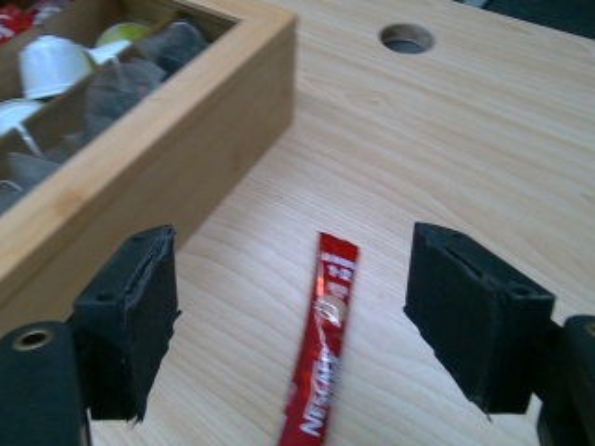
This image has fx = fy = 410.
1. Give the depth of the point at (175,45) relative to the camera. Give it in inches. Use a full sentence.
The distance from the camera to the point at (175,45) is 9.4 in.
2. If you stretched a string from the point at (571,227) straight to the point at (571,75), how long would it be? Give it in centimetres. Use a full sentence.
The vector from the point at (571,227) to the point at (571,75) has a length of 16.3 cm.
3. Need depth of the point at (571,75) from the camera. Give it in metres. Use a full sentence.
From where the picture was taken, the point at (571,75) is about 0.357 m away.
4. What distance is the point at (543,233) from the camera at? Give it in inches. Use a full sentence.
The range from the camera to the point at (543,233) is 10.5 in.
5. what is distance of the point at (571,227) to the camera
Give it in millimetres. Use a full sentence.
Measured from the camera, the point at (571,227) is 270 mm away.
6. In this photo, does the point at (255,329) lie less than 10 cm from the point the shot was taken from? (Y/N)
N
